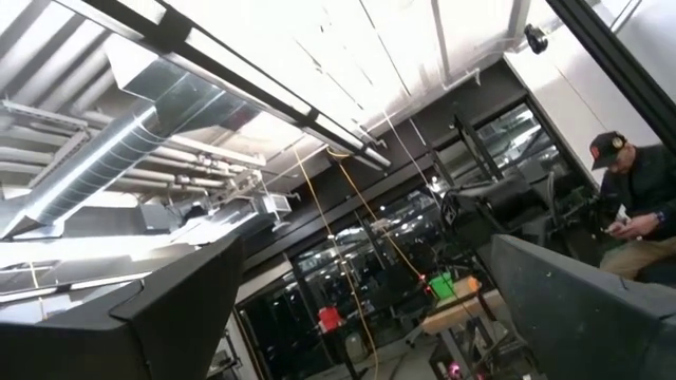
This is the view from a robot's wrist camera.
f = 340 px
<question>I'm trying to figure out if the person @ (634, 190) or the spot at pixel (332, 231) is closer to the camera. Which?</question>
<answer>the person @ (634, 190)</answer>
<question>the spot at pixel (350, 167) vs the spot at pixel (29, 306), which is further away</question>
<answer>the spot at pixel (350, 167)</answer>
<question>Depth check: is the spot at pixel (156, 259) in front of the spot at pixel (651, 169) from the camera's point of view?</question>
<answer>no</answer>
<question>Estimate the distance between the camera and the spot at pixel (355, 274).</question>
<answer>5.13 m</answer>
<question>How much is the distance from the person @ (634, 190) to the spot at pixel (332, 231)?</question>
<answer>3.94 m</answer>
